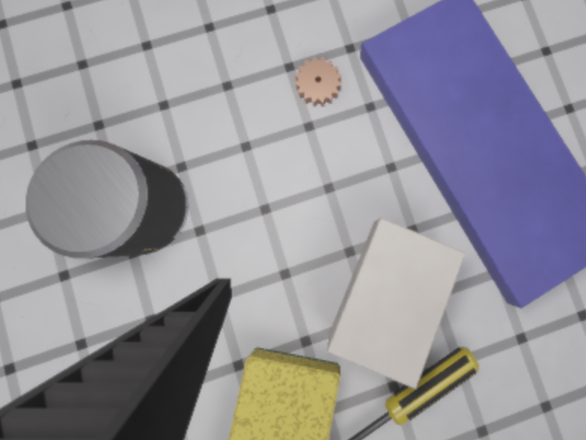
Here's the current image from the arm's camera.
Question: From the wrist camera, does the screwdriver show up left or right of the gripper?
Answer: Easy: right.

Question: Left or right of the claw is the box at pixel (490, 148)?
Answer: Right for the box at pixel (490, 148).

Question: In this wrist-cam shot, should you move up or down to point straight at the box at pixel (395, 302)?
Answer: Camera frame says down.

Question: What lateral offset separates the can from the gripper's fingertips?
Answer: I'd say 171 mm left.

